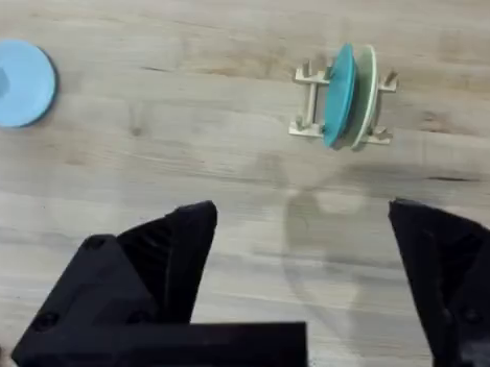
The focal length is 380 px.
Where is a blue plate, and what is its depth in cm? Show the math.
Pixel: (10, 74)
Edges: (12, 40), (12, 126)
Span in the image = 126 − 40 = 86 px
Actual span ≈ 11.4 cm
Distance from the camera = focal length × actual span / span in the image = 380 × 11.4 / 86 = 50.4 cm
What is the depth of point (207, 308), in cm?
49.0
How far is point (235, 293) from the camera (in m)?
0.490
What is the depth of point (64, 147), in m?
0.499
